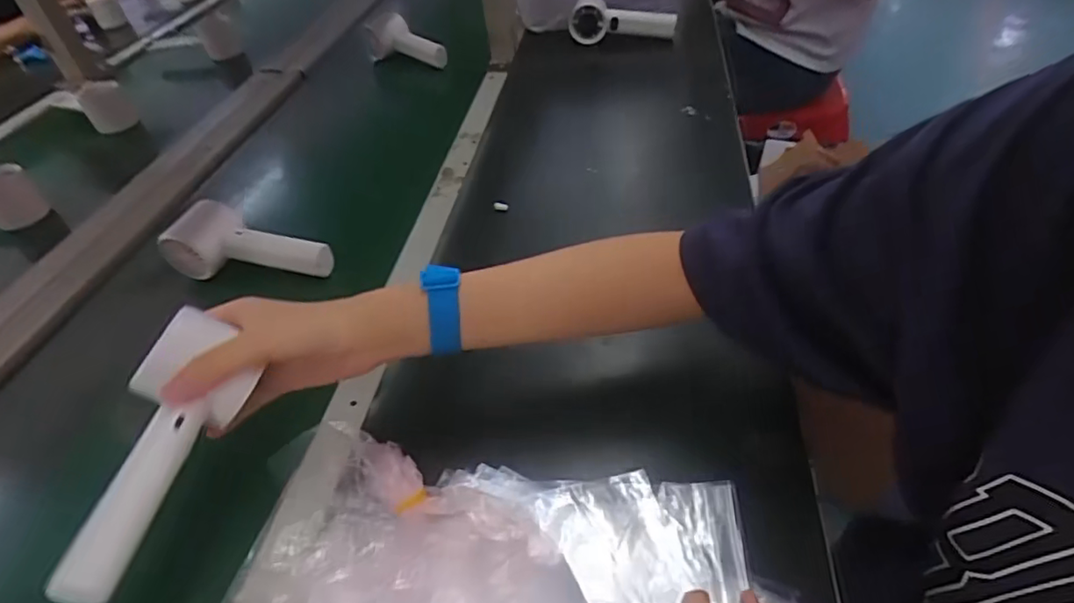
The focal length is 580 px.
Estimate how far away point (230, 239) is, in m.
0.53
